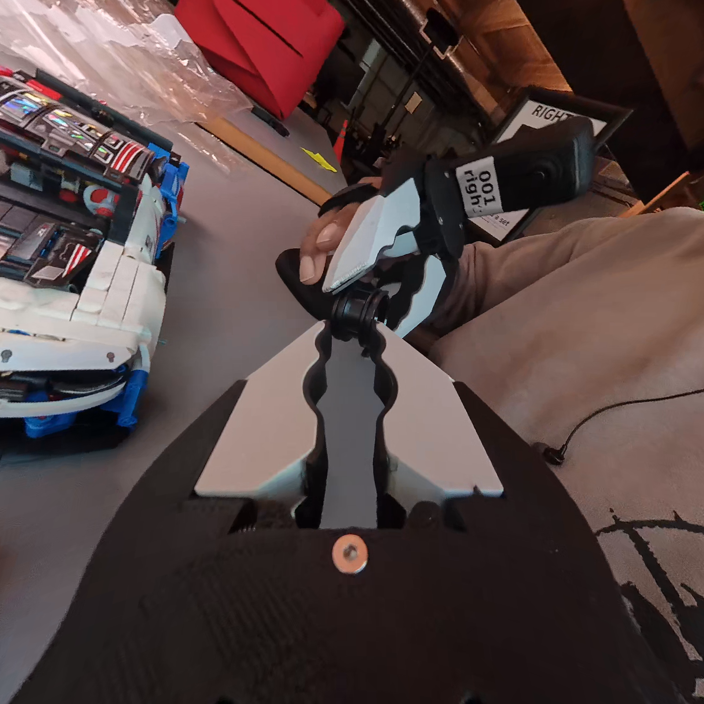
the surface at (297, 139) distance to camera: 30.6 in
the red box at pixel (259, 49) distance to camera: 27.3 in
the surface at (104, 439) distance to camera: 5.3 in
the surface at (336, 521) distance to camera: 7.1 in
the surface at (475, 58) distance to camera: 195.7 in
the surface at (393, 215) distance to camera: 6.5 in
